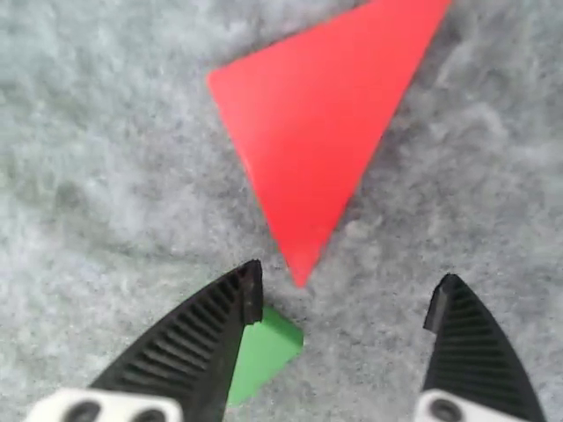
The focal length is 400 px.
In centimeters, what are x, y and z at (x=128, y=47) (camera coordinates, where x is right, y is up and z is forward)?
(-4.5, 4.6, 11.1)

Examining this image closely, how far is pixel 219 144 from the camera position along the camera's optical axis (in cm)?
12.0

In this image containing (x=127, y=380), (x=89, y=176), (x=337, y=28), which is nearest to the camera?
(x=127, y=380)

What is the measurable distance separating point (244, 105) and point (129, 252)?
64mm

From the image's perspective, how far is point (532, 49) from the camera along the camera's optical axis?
109mm

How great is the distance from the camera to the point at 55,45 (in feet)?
0.364

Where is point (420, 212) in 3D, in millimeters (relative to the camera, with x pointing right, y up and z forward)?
(41, 0, 126)

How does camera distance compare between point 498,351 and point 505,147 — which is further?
point 505,147

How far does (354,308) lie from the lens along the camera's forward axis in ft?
0.456

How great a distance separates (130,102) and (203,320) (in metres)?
0.066

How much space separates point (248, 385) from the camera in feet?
0.459

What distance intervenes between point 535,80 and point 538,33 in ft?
0.040

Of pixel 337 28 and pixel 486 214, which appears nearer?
pixel 337 28

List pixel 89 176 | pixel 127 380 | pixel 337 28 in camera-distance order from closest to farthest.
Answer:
pixel 127 380, pixel 337 28, pixel 89 176

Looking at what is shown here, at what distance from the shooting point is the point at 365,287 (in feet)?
0.446

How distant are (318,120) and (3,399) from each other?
0.544ft

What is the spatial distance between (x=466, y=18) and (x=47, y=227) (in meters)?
0.140

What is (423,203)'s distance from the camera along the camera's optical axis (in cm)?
12.5

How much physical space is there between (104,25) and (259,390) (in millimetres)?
134

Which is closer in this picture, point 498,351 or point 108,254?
point 498,351

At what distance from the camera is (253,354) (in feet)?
0.441

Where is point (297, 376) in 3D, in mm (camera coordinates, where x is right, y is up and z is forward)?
(3, -62, 150)

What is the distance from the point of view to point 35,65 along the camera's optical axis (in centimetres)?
11.3
